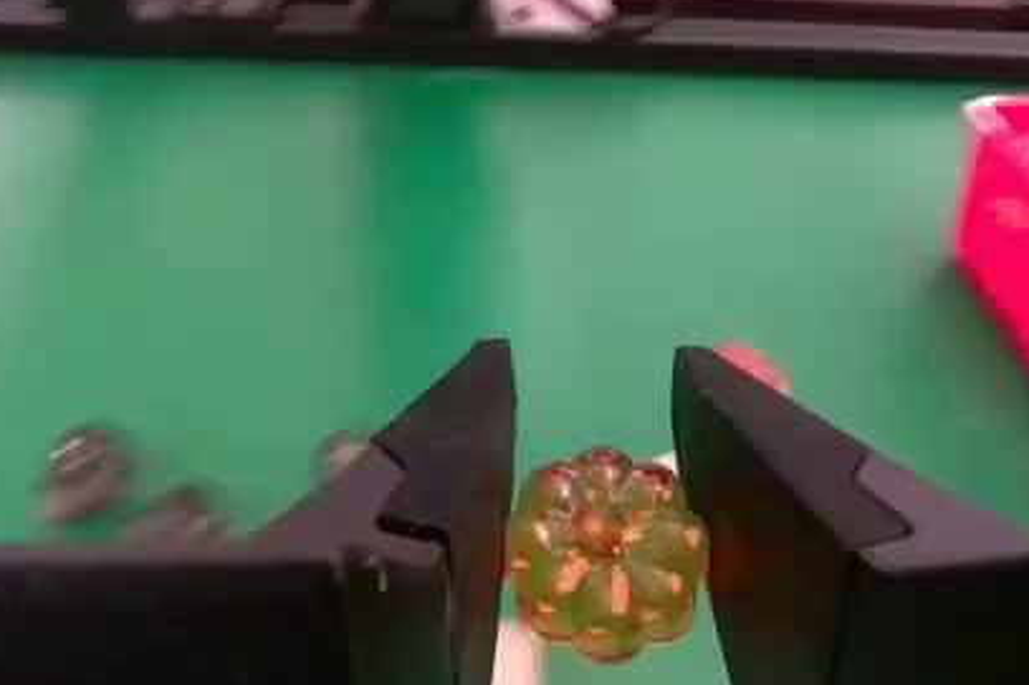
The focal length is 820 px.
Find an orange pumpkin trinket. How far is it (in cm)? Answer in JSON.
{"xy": [605, 552], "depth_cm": 7.7}
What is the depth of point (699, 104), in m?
0.37
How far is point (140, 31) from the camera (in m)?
0.35
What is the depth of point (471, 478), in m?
0.07
